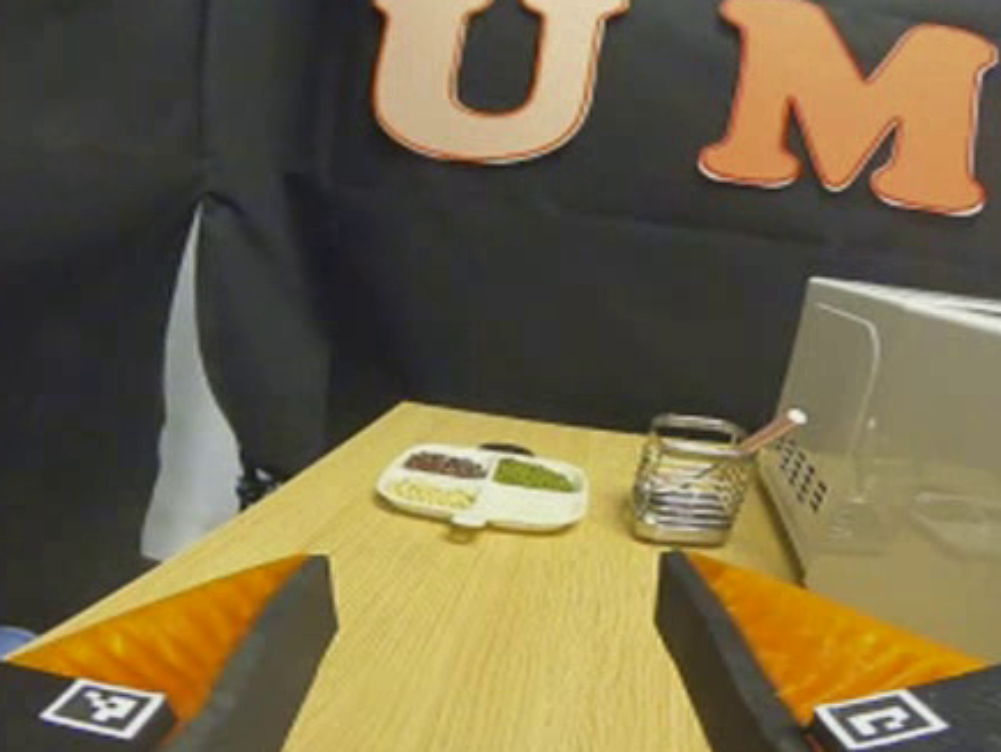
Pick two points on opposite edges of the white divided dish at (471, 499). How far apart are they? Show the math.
Real size: about 16.2 cm
Edge pixels: (380, 476), (587, 505)
Size in pixels = sqrt((587 - 380)^2 + (505 - 476)^2) = 209 px
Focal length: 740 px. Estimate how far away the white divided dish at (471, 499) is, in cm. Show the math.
Distance = focal length * real size / size in pixels = 740 * 16.2 / 209 = 57.4 cm
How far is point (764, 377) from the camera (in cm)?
86.1
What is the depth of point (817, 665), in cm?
9.8
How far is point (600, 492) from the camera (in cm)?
60.7
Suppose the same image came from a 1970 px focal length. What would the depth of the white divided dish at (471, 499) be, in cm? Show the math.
Distance = focal length * real size / size in pixels = 1970 * 16.2 / 209 = 152.7 cm
